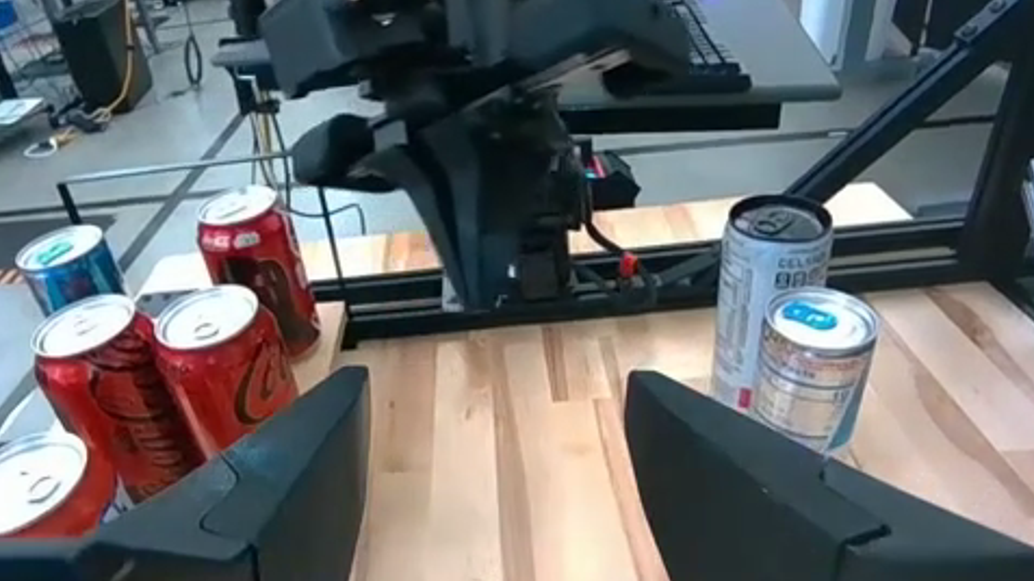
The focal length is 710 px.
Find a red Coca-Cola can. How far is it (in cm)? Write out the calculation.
Location: (224, 358)
Endpoints: (171, 391), (277, 333)
Size in the image = √((277 - 171)² + (391 - 333)²) = 121 px
Real size ≈ 6.1 cm
Depth = focal length × real size / size in the image = 710 × 6.1 / 121 = 35.8 cm
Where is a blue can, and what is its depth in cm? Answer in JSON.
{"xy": [66, 261], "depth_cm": 42.2}
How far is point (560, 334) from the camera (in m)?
0.58
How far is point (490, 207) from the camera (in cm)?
27.9
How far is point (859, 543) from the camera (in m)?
0.06
